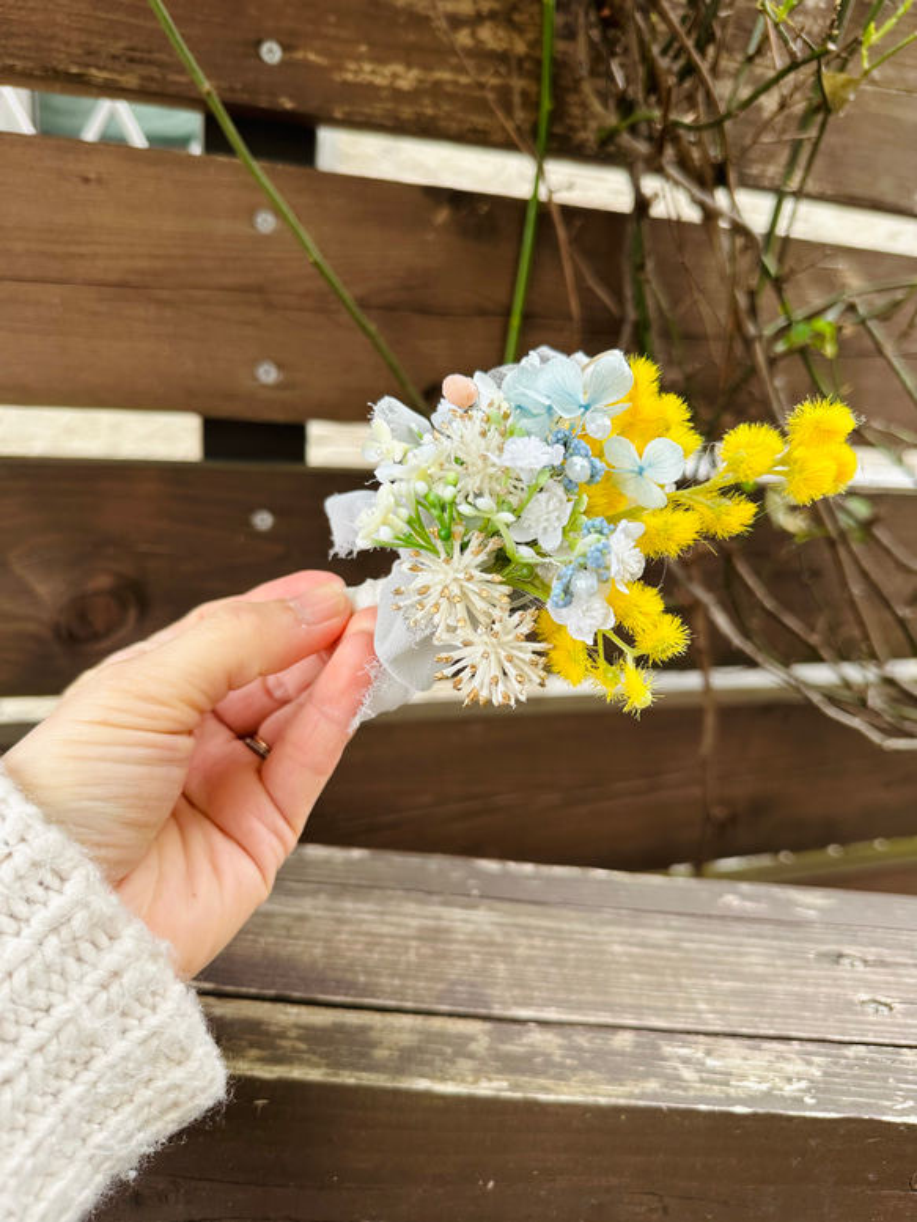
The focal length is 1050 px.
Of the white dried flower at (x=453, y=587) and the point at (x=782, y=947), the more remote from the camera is the point at (x=782, y=947).
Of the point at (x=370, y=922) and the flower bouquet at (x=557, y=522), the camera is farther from the point at (x=370, y=922).
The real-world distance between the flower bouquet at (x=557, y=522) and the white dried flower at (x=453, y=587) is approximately 1.3 inches.
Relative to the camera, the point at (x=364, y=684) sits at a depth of 12.9 inches.
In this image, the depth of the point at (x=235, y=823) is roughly 14.0 inches.
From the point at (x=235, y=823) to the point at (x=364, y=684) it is 2.8 inches.
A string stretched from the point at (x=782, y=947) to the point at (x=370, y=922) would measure 6.2 inches.
